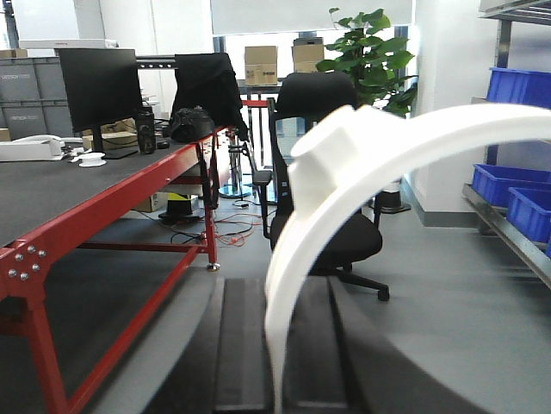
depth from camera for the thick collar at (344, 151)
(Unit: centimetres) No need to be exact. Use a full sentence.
In camera coordinates, the thick collar at (344, 151) has a depth of 9 centimetres.
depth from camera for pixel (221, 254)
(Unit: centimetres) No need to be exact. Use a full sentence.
In camera coordinates, pixel (221, 254) has a depth of 262 centimetres.
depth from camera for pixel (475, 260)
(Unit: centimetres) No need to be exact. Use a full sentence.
In camera coordinates, pixel (475, 260) has a depth of 235 centimetres.
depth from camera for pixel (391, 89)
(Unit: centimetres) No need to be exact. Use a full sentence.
In camera coordinates, pixel (391, 89) has a depth of 300 centimetres.
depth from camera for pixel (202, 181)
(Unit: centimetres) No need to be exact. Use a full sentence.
In camera coordinates, pixel (202, 181) has a depth of 220 centimetres.
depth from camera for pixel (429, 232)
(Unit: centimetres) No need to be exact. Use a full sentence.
In camera coordinates, pixel (429, 232) has a depth of 275 centimetres.
